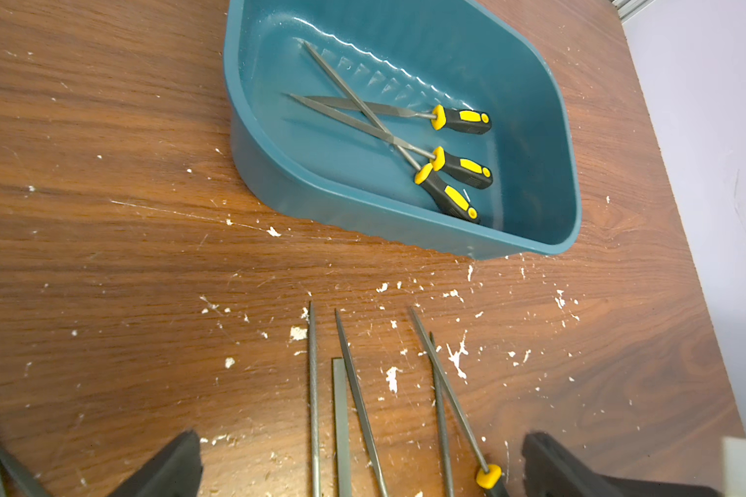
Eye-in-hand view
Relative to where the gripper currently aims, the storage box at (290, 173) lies 0.028 meters left and 0.053 meters up.
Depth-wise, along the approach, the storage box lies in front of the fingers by 0.074 meters.
